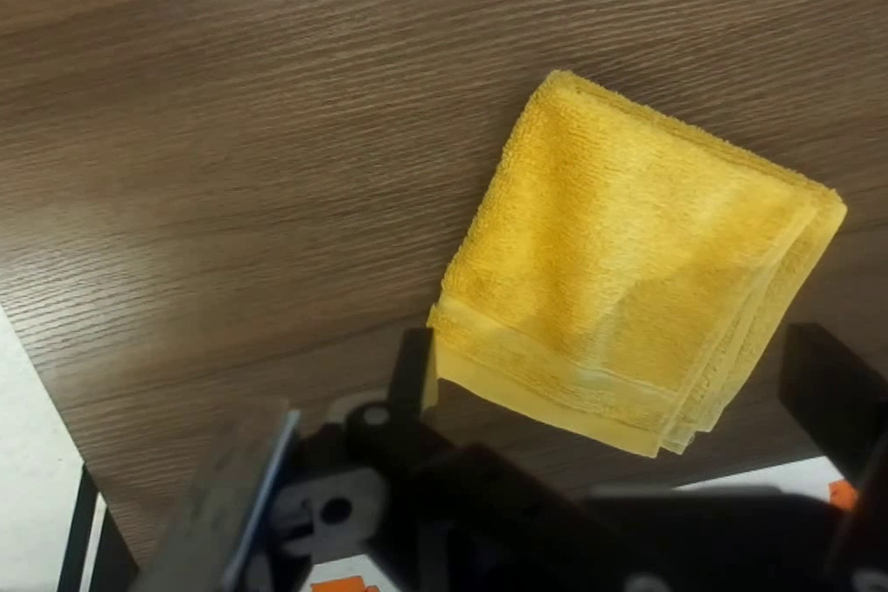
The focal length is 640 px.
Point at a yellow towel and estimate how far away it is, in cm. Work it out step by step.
Pixel: (634, 252)
Opposite edges: (561, 428), (697, 128)
Apparent size = √((697 - 561)² + (428 - 128)²) = 329 px
Physical size ≈ 18.2 cm
Distance = focal length × physical size / apparent size = 640 × 18.2 / 329 = 35.4 cm
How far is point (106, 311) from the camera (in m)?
0.357
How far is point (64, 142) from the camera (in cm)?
32.6
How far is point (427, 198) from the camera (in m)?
0.341
